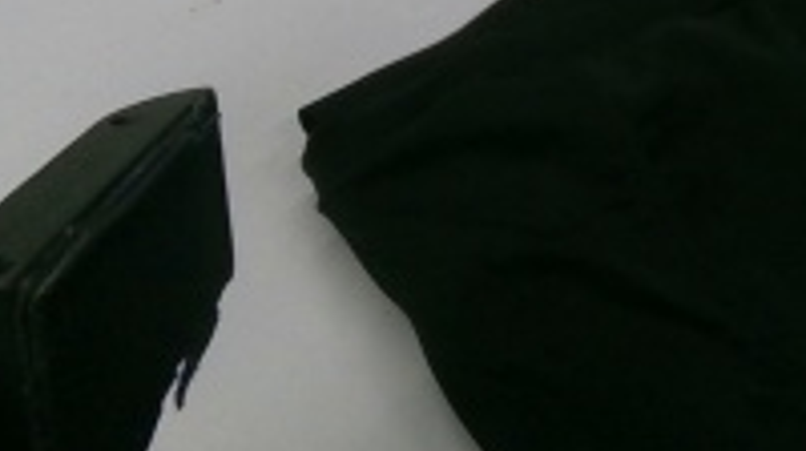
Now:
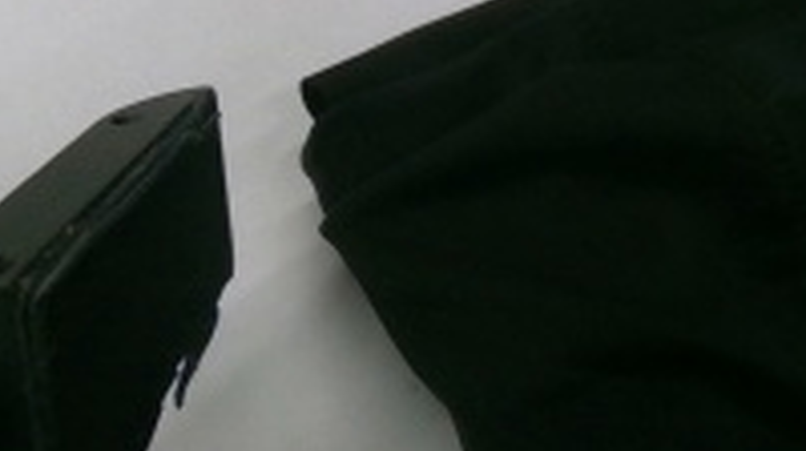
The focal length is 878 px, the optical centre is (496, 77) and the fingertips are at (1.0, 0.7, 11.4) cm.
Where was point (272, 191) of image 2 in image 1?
[278, 192]
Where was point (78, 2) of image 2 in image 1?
[131, 67]
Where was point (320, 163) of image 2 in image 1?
[314, 163]
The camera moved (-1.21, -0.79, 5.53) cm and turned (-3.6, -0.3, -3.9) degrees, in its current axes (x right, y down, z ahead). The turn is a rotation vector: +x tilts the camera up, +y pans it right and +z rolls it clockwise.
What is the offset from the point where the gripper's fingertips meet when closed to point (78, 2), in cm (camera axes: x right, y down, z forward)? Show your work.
Match in image 1: (131, 67)
Lens distortion: small
Corrected for the turn = (131, 67) rotated by (3.6, 0.3, 3.9) degrees = (138, -13)
Disparity in x = 138 - 78 = 60 px
Pixels from centre = 138 - 496 = -358 px
Depth = (focal length * move right - pixels from centre * move ahead) / disparity = (878 * (-1.21) - (-358) * 5.53) / 60 = (-1062.38 - (-1979.74)) / 60 = 917.36 / 60 = 15.3 cm
Right of the camera = (x - centre x) * depth / focal length = (78 - 496) * 15.3 / 878 = -7.3 cm
Down from the camera = (y - centre y) * depth / focal length = (2 - 77) * 15.3 / 878 = -1.3 cm
Offset = (right, down, depth) - fingertips = (-7.3, -1.3, 15.3) - (1.0, 0.7, 11.4) = (-8.3, -2.0, 3.9) cm
Between the fingers? no
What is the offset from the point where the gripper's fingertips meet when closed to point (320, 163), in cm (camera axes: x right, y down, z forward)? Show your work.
Match in image 1: (314, 163)
Lens distortion: small
Corrected for the turn = (314, 163) rotated by (3.6, 0.3, 3.9) degrees = (316, 95)
Disparity in y = 95 - 163 = -68 px
Pixels from centre = 95 - 77 = 18 px
Depth = (focal length * move down - pixels from centre * move ahead) / disparity = (878 * (-0.79) - 18 * 5.53) / (-68) = (-693.62 - 99.54) / (-68) = -793.16 / (-68) = 11.7 cm
Right of the camera = (x - centre x) * depth / focal length = (320 - 496) * 11.7 / 878 = -2.3 cm
Down from the camera = (y - centre y) * depth / focal length = (163 - 77) * 11.7 / 878 = 1.1 cm
Offset = (right, down, depth) - fingertips = (-2.3, 1.1, 11.7) - (1.0, 0.7, 11.4) = (-3.3, 0.4, 0.3) cm
Between the fingers? maybe
